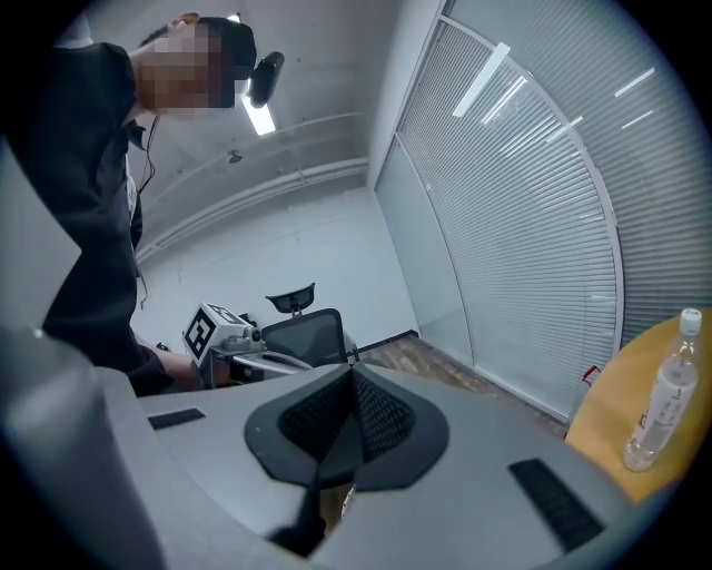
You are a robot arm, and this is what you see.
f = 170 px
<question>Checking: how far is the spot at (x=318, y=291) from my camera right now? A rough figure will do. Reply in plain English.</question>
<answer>2.5 meters, roughly.</answer>
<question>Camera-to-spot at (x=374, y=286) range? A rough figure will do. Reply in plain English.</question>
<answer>It's about 2.5 meters away.</answer>
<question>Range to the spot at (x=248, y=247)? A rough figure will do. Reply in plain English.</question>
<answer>Depth: 2.5 meters.</answer>
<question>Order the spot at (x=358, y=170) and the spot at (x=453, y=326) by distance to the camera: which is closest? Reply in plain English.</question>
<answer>The spot at (x=453, y=326) is nearer.</answer>
